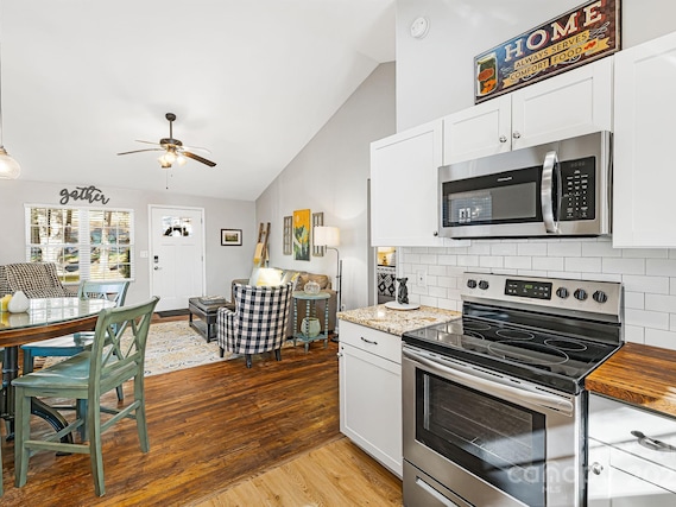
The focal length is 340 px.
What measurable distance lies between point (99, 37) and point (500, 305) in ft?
13.8

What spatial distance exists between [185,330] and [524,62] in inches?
202

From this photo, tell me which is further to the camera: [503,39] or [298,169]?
[298,169]

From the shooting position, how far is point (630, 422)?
3.37 feet

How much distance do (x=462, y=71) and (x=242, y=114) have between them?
11.2 feet

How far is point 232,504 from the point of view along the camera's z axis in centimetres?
177

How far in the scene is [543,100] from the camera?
151cm

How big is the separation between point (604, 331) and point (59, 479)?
2.95m

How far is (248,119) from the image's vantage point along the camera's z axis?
16.0ft

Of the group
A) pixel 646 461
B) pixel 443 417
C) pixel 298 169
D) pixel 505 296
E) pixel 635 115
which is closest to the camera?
pixel 646 461

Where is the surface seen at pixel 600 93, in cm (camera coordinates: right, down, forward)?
(103, -63, 134)

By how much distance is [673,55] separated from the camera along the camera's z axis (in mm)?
1160

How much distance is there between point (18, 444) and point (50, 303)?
45.2 inches

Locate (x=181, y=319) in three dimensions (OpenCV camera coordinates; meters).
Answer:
(-2.70, 1.15, 5.88)

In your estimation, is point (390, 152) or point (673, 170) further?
point (390, 152)

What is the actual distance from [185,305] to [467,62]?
652 cm

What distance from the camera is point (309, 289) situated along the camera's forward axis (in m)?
4.52

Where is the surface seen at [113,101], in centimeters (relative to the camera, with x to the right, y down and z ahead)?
(-271, -184, 412)

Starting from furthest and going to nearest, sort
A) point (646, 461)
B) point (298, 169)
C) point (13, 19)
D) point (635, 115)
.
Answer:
1. point (298, 169)
2. point (13, 19)
3. point (635, 115)
4. point (646, 461)

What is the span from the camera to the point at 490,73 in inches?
79.9

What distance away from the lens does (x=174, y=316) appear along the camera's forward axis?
6256 mm

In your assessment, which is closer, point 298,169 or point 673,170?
point 673,170

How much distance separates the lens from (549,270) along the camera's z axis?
1.76 meters
